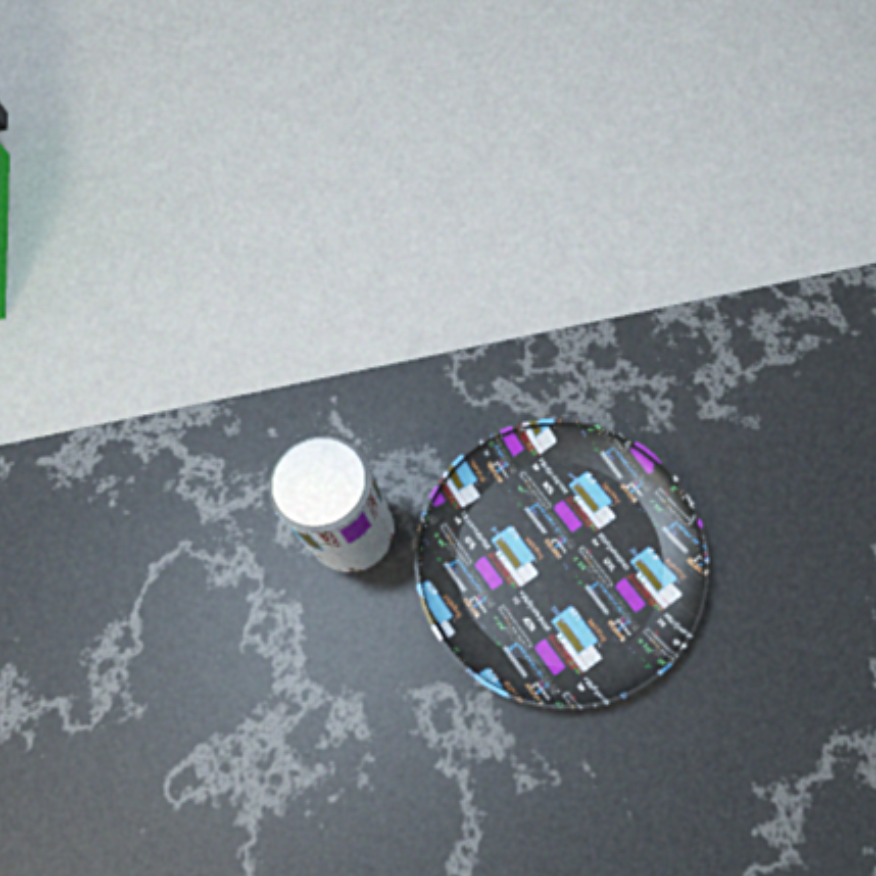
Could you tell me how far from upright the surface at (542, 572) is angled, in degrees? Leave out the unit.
90
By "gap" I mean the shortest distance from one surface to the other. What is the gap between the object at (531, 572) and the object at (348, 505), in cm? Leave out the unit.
2.1
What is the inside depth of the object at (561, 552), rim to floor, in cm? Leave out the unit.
1.9
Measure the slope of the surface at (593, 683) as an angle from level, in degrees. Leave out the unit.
26
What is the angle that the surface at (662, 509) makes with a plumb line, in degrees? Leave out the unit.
67
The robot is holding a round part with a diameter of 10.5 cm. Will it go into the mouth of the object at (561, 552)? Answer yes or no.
yes
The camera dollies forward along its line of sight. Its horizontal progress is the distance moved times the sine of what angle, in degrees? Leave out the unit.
23
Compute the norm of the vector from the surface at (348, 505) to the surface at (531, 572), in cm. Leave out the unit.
17.1
